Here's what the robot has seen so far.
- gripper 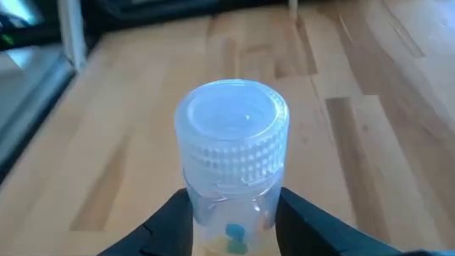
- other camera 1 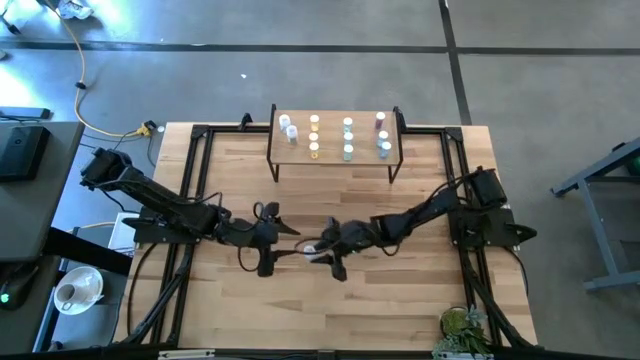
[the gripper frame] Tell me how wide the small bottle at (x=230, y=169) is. roughly 0.031 m
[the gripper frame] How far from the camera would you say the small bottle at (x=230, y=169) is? roughly 0.076 m
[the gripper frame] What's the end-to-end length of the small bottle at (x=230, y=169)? roughly 0.059 m
